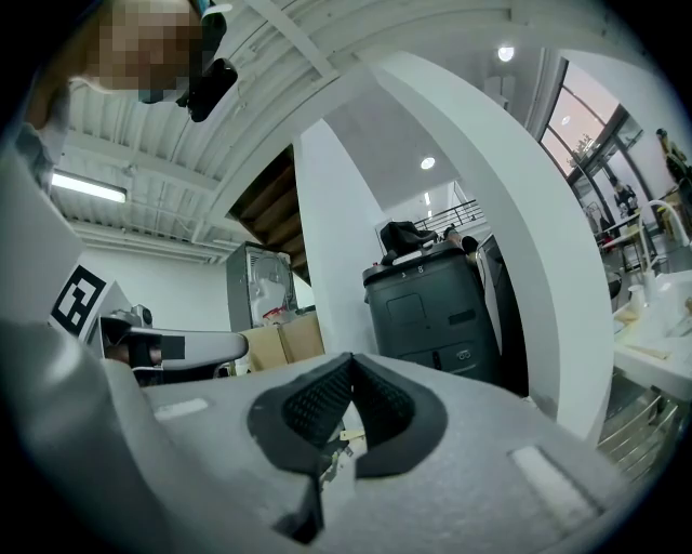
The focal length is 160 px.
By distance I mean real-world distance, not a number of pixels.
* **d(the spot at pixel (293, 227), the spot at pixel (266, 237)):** 1.8 ft
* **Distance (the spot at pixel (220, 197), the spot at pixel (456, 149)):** 7.2 ft
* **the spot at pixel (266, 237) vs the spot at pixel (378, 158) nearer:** the spot at pixel (266, 237)
